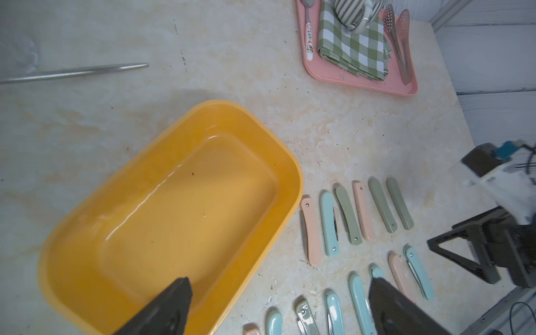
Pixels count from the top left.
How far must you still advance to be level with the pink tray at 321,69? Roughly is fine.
36 centimetres
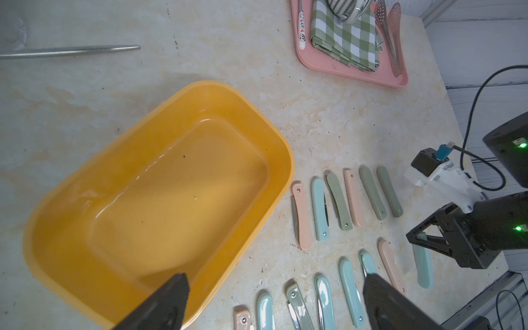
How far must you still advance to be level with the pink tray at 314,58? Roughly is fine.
38 centimetres
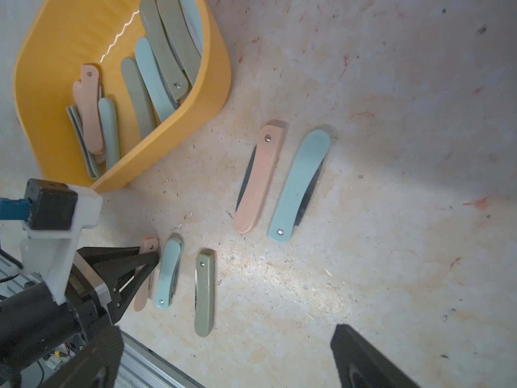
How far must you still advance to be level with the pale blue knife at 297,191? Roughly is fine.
11 centimetres
